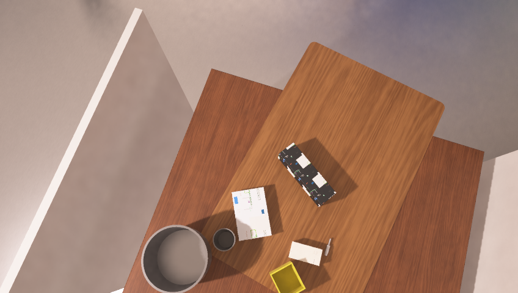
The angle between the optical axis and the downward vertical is 15°.
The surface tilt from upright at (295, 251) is 90°.
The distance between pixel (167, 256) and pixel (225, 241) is 151 millimeters.
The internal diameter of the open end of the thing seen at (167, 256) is 142 millimeters.
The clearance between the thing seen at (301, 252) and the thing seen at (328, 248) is 10 millimeters.
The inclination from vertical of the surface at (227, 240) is 90°.
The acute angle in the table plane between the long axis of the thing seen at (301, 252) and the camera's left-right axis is 15°.
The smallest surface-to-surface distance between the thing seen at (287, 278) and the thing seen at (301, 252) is 8 millimeters.
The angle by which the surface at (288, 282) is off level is 0°.
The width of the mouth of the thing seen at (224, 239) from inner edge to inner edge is 50 millimeters.
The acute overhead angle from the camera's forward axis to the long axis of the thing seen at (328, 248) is 19°.
